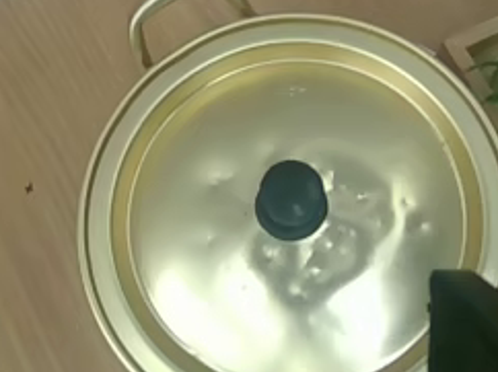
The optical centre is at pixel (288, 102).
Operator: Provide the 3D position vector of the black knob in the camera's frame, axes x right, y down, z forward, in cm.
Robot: (0.1, 3.4, 28.9)
